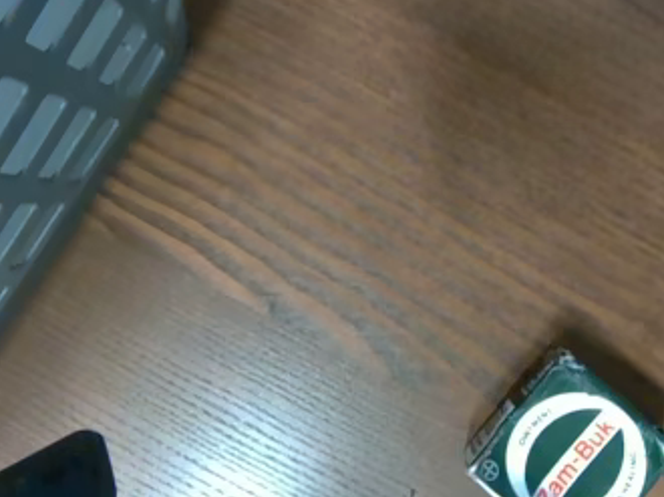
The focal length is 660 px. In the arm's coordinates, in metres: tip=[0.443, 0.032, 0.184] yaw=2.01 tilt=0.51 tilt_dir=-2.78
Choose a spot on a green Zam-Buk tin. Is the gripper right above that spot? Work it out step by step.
Green Zam-Buk tin: pixel (568, 453)
Spot straight below the gripper: (401, 340)
Gap right in the image ≈ 0.066 m
Gap up in the image ≈ -0.042 m
Image right, in the arm's axes = (cos(yaw), sin(yaw)) = (cos(2.01), sin(2.01)) = (-0.425, 0.905)
Image up, in the arm's axes = (-sin(yaw), cos(yaw)) = (-0.905, -0.425)
Move = gap right × image right + gap up × image up = 0.066 × (-0.425, 0.905) + (-0.042) × (-0.905, -0.425) = (0.010, 0.078) m
Goal = tip + move = (0.443, 0.032) + (0.010, 0.078) = (0.453, 0.110) m
Length of the move = √(0.010² + 0.078²) = 0.079 m
Lined up (within 0.02 m)? 0.079 ≥ 0.02, so no
